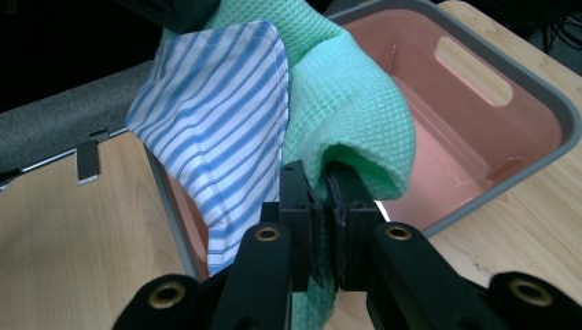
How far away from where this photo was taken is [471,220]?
255mm

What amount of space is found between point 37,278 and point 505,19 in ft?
5.963

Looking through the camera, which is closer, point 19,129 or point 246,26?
point 246,26

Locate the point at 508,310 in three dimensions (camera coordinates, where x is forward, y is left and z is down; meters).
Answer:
(0.053, -0.039, 0.026)

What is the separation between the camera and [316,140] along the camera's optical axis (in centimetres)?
8.9

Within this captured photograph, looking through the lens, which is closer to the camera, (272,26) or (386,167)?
(386,167)

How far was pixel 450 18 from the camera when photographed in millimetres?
255

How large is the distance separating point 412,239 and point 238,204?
0.206 feet

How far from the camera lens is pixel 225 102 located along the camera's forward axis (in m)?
0.128

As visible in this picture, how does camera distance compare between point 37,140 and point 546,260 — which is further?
point 37,140

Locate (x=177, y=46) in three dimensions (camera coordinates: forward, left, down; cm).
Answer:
(12.3, 4.7, -4.9)

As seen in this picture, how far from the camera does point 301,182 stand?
0.087m

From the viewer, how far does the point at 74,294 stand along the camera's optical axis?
0.244m

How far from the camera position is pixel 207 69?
4.90 inches

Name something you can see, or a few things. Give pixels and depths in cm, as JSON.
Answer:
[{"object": "blue-and-white striped cloth", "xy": [221, 116], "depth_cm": 12.7}, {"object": "mint-green waffle cloth", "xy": [350, 96], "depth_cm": 9.0}]

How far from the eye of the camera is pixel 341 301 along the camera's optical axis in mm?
229

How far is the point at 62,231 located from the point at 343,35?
0.298 meters

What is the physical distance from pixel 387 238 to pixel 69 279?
288mm
